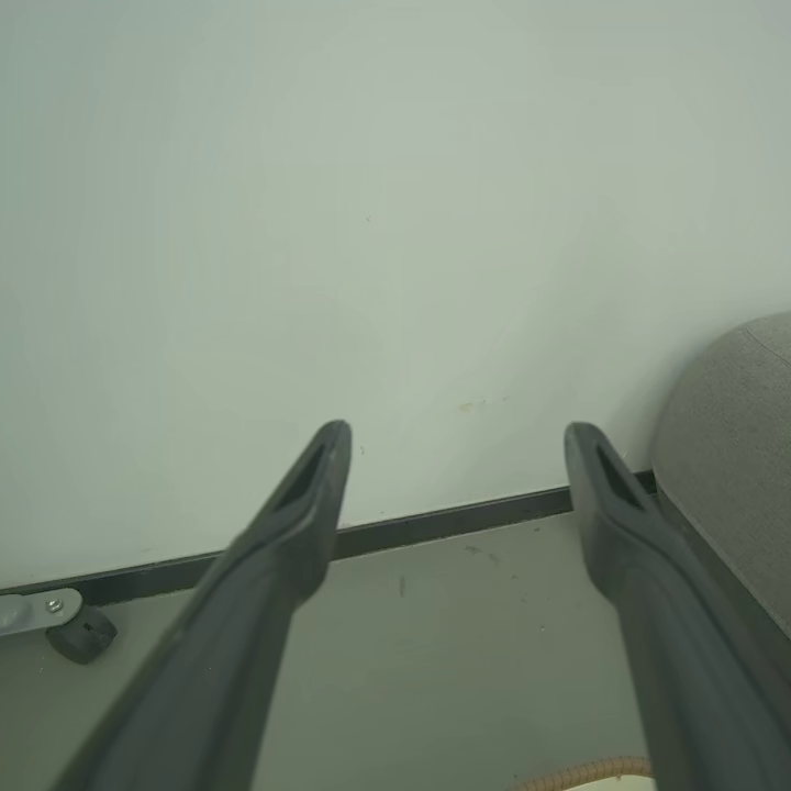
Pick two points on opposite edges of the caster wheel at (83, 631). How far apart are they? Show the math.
True size ~ 5.6 cm
Opposite edges: (61, 654), (102, 613)
Size in the image = sqrt((102 - 61)**2 + (654 - 613)**2) = 58 px
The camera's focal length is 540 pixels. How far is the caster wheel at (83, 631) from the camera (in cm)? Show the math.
Depth = focal length * true size / size in the image = 540 * 5.6 / 58 = 52.1 cm
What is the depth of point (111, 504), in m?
0.535
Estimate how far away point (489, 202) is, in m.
0.476
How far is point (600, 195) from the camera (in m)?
0.503
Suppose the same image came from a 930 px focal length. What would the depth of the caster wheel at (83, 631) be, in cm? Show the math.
Depth = focal length * true size / size in the image = 930 * 5.6 / 58 = 89.8 cm
